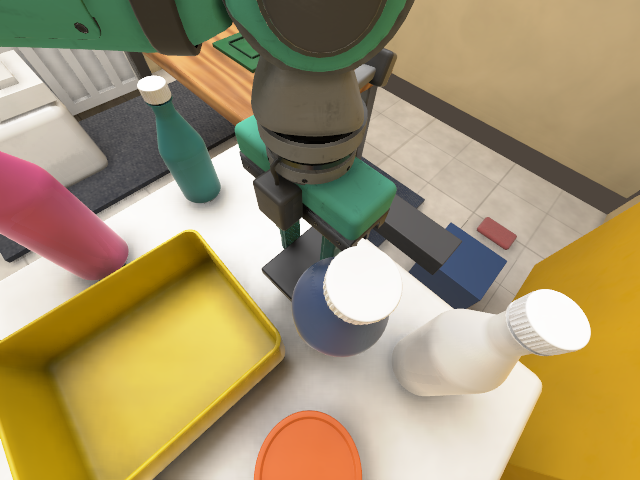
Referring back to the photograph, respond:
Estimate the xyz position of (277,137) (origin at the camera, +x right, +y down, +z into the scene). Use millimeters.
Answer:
(-24, -58, 159)

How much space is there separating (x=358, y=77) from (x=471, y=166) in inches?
71.82

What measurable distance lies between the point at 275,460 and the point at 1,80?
67.57 inches

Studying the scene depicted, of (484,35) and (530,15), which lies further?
(484,35)

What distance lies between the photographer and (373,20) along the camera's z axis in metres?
0.101

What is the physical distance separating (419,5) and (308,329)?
235.0 cm

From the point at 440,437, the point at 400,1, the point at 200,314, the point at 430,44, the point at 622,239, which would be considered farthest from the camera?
the point at 430,44

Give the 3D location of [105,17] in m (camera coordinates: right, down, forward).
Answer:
(-0.080, -0.083, 0.103)

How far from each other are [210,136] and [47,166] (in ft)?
2.594

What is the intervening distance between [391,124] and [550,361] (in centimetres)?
166.0

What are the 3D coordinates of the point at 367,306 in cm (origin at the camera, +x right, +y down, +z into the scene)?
(2.2, 3.1, 13.1)

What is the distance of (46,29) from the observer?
10.6 cm

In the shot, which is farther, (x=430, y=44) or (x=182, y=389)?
(x=430, y=44)

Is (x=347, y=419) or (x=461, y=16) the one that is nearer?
(x=347, y=419)

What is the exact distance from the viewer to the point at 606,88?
1.443m

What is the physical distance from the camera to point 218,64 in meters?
0.757

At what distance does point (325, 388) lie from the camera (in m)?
0.325

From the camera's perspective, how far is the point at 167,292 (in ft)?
1.212

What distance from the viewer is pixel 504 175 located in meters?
1.711

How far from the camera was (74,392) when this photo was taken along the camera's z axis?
0.308 metres

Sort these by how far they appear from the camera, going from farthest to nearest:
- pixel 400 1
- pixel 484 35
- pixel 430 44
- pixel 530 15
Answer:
pixel 430 44, pixel 484 35, pixel 530 15, pixel 400 1

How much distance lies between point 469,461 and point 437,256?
245 mm

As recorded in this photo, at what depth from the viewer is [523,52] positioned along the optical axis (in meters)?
1.586
